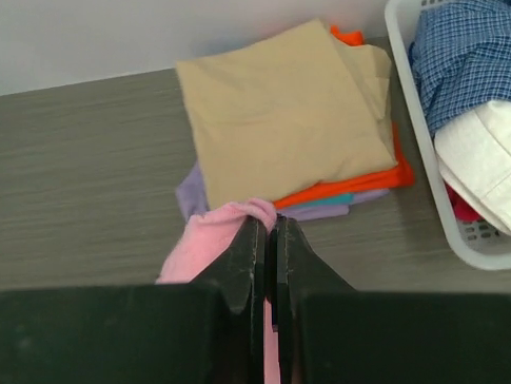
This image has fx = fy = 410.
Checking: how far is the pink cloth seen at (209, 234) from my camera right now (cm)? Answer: 15.6 cm
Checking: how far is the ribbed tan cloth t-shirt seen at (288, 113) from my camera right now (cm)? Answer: 51.5 cm
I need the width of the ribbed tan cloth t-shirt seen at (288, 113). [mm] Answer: 258 mm
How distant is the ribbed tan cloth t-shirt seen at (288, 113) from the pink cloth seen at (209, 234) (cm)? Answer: 37.4 cm
